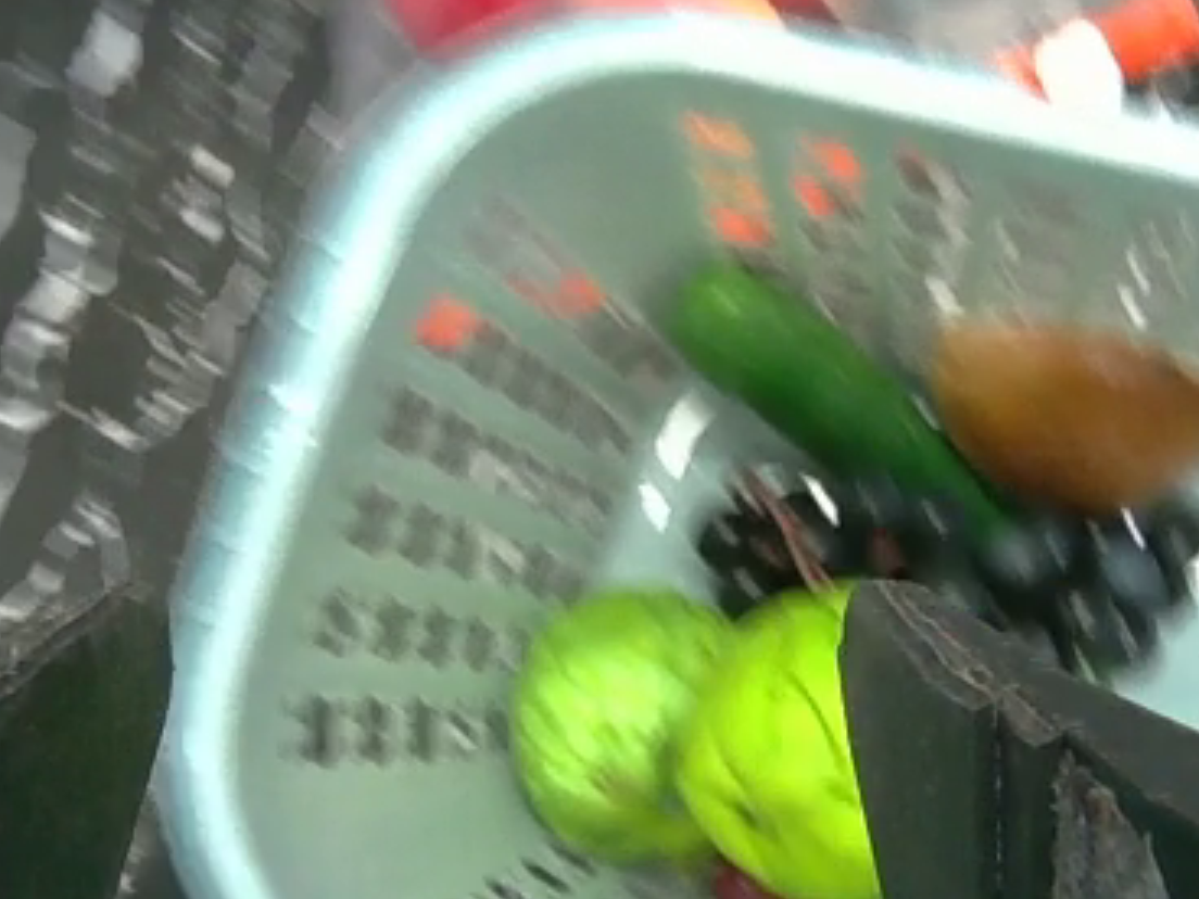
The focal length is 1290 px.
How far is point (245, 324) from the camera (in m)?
0.45
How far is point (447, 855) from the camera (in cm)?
28.6
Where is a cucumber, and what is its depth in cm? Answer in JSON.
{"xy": [744, 327], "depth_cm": 31.1}
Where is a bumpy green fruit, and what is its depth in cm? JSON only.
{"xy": [614, 675], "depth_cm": 31.7}
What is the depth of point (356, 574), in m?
0.26
